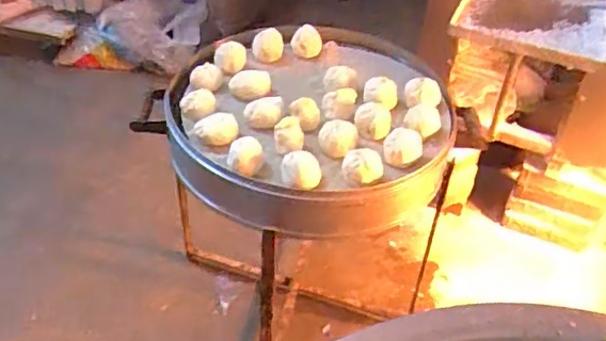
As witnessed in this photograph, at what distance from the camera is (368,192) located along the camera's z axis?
992 millimetres

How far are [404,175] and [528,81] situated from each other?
2.201ft

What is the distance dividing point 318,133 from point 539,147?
2.917 feet

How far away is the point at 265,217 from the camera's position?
3.435 feet

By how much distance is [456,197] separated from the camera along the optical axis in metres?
1.817

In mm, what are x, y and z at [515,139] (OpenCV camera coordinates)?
(601, -89, 1698)

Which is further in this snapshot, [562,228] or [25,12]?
[25,12]

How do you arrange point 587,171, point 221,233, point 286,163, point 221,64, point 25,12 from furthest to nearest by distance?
point 25,12
point 587,171
point 221,233
point 221,64
point 286,163

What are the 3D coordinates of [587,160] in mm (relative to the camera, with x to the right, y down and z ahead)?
(805, -29, 1702)

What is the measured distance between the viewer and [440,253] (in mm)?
1923

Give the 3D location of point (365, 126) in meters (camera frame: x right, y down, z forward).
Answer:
(0.116, -0.082, 1.115)

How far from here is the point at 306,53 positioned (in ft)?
4.490

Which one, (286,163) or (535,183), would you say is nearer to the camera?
(286,163)

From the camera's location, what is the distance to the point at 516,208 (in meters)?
1.816

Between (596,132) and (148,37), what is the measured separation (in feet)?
4.961

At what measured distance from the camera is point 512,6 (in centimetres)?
147.6

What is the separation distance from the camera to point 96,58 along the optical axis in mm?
2220

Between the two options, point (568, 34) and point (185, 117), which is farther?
point (568, 34)

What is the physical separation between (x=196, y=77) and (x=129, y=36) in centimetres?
106.4

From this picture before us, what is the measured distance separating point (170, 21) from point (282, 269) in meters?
1.375

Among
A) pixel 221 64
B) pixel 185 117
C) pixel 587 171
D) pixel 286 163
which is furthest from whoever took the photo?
pixel 587 171

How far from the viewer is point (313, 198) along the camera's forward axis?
1.007 meters

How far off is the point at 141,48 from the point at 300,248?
41.44 inches
